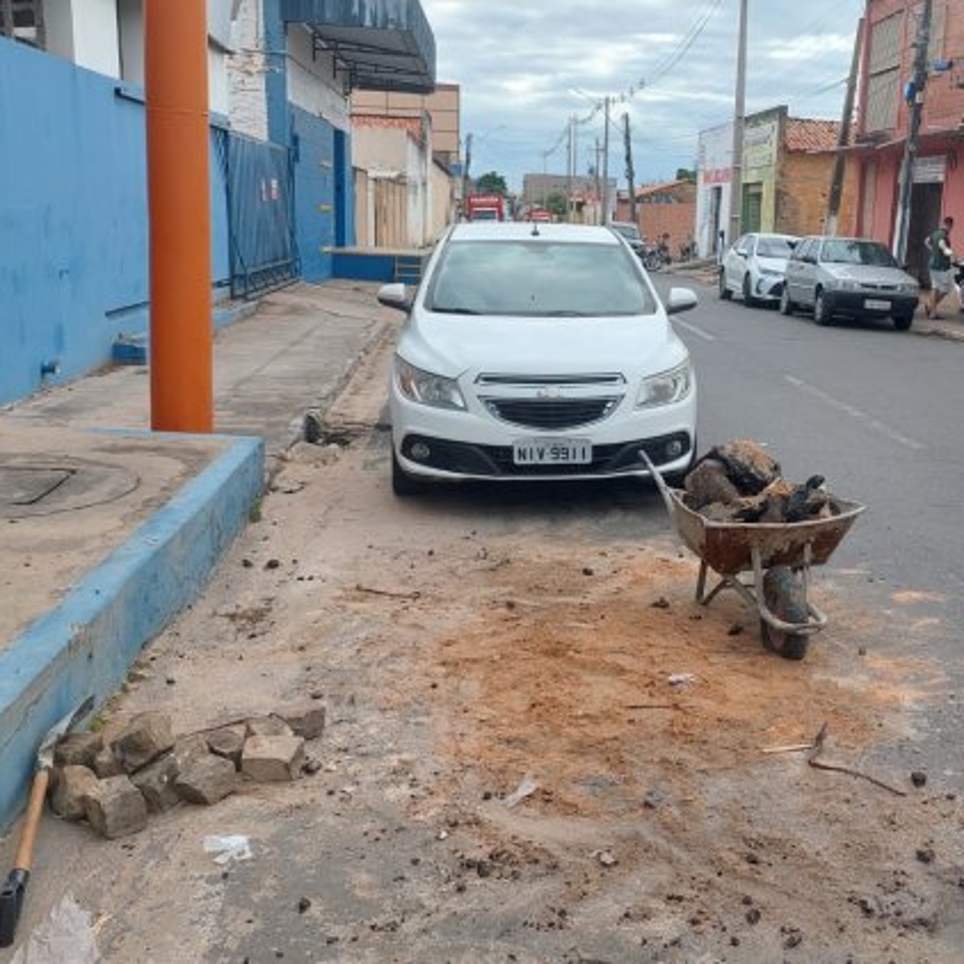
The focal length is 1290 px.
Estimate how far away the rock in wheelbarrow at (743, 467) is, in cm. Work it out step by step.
Edges: (719, 444), (765, 489)
Physical size ≈ 30.2 cm
Size in the image = √((765 - 719)² + (489 - 444)²) = 64 px
Depth = focal length · physical size / size in the image = 1290 · 30.2 / 64 = 608.7 cm
